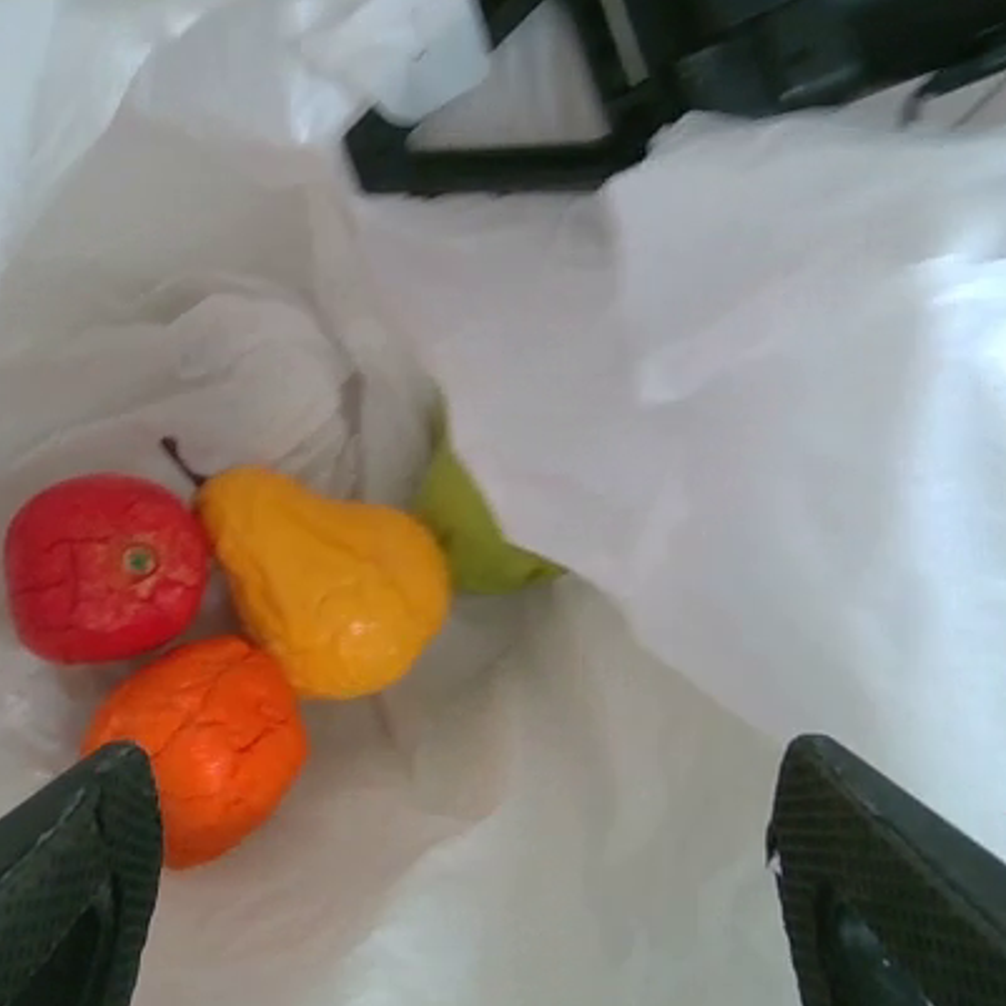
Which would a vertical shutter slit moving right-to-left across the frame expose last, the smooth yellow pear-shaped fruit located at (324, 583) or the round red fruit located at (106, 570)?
The round red fruit

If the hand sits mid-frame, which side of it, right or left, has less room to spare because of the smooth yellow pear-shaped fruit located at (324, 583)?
Left

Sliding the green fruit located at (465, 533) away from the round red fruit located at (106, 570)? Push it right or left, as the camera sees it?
Right

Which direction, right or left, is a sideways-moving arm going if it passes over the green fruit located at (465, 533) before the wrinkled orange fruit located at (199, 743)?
Left

